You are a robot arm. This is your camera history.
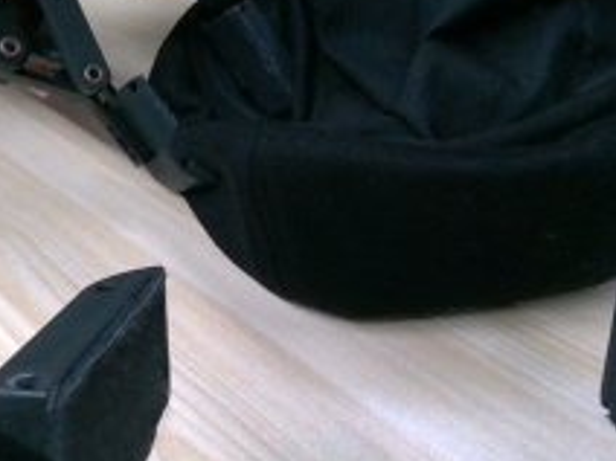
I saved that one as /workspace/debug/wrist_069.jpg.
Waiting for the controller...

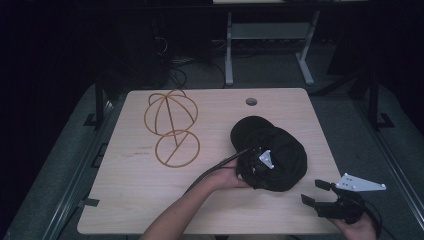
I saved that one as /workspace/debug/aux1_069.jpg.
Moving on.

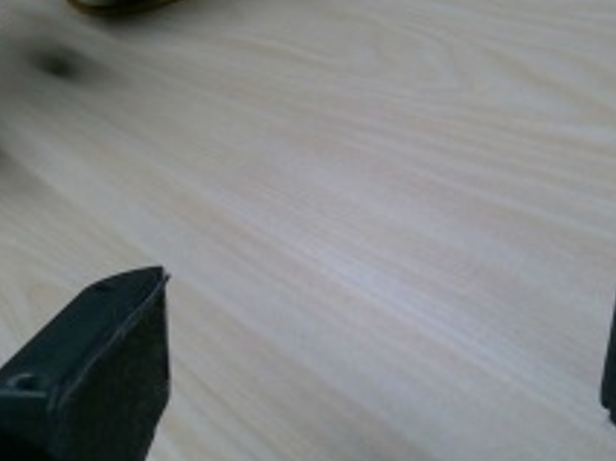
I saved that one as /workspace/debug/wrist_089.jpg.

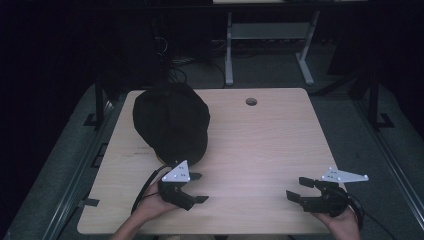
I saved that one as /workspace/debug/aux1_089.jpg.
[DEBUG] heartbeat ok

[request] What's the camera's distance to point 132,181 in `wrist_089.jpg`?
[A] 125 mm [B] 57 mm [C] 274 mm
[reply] [C] 274 mm
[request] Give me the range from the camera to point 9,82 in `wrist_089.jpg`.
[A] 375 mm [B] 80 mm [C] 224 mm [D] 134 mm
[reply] [A] 375 mm
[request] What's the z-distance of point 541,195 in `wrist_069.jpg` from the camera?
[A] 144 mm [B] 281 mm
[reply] [A] 144 mm
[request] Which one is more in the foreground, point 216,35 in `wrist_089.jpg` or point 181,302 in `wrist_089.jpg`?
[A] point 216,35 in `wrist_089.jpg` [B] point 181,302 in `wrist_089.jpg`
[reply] [B] point 181,302 in `wrist_089.jpg`
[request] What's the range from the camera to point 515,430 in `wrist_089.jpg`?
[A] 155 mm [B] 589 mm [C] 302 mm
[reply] [A] 155 mm
